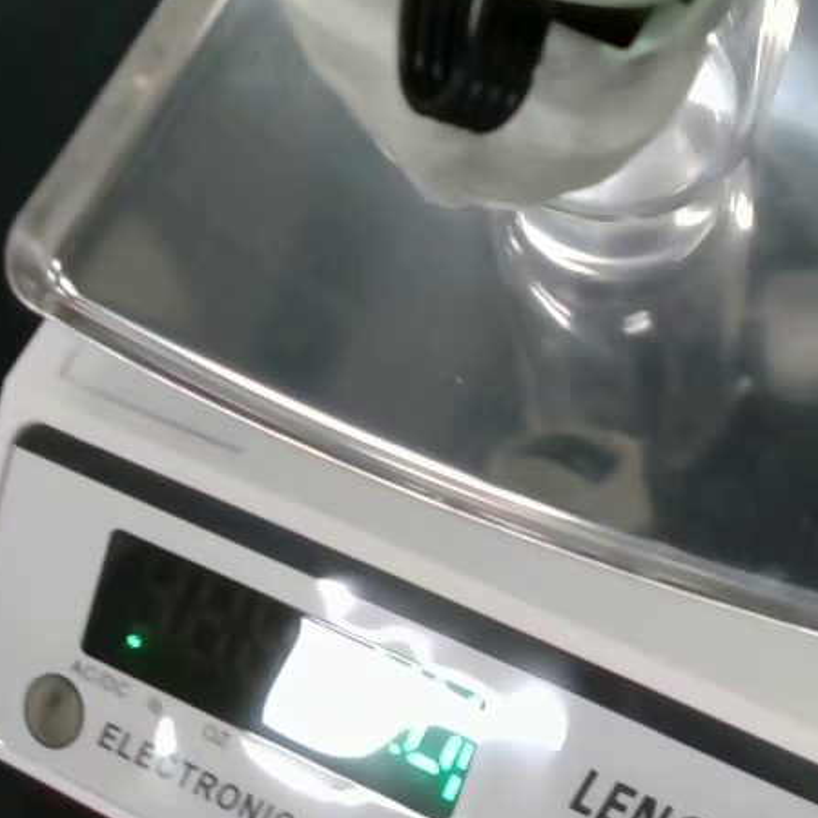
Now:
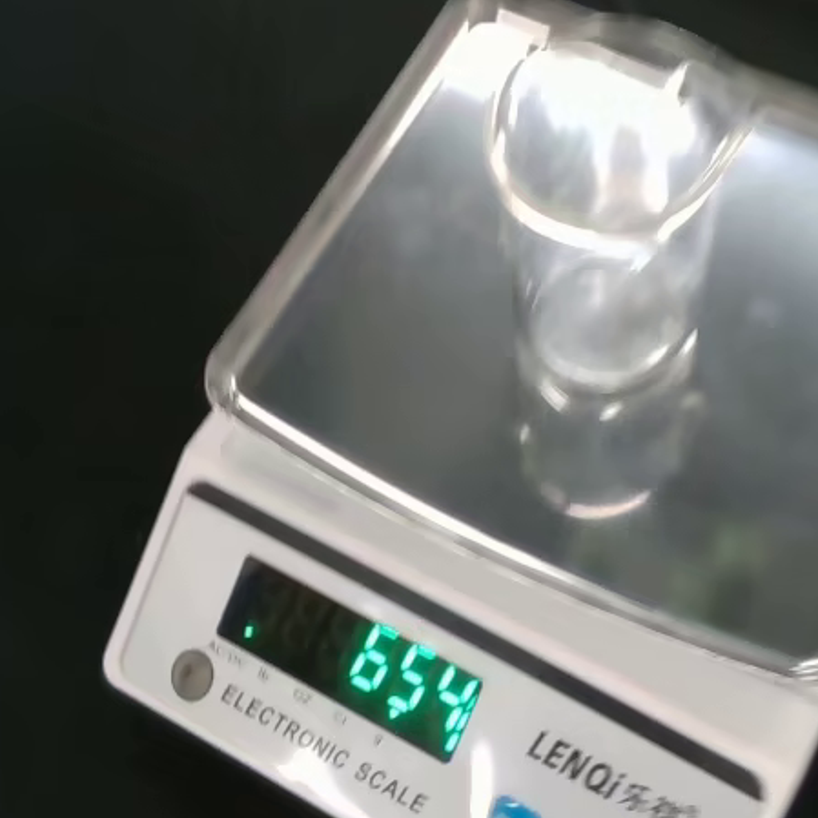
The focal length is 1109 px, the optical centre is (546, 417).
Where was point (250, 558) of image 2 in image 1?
[119, 534]
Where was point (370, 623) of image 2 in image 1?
[309, 620]
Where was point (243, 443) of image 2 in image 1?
[89, 363]
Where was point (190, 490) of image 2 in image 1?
[20, 440]
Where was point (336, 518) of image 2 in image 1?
[242, 464]
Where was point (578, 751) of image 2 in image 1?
[651, 800]
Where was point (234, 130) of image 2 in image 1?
out of view
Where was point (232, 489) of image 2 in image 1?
[82, 432]
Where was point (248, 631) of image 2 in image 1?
[132, 640]
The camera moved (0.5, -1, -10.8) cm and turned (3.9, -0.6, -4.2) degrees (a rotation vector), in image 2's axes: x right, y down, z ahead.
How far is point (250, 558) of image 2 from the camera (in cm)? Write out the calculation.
In image 1: (119, 534)
Lens distortion: small
Without the rotation = (119, 534) rotated by (-3.9, 0.6, 4.2) degrees = (118, 579)
Disparity in x = 118 - 250 = -132 px
Pixels from centre = 118 - 546 = -428 px
Depth = (focal length * move right - pixels from centre * move ahead) / disparity = (1109 * 0.5 - (-428) * (-10.8)) / (-132) = (554.5 - 4622.4) / (-132) = -4067.9 / (-132) = 30.8 cm
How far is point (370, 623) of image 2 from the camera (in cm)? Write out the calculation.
In image 1: (309, 620)
Lens distortion: small
Without the rotation = (309, 620) rotated by (-3.9, 0.6, 4.2) degrees = (301, 681)
Disparity in x = 301 - 370 = -69 px
Pixels from centre = 301 - 546 = -245 px
Depth = (focal length * move right - pixels from centre * move ahead) / disparity = (1109 * 0.5 - (-245) * (-10.8)) / (-69) = (554.5 - 2646) / (-69) = -2091.5 / (-69) = 30.3 cm
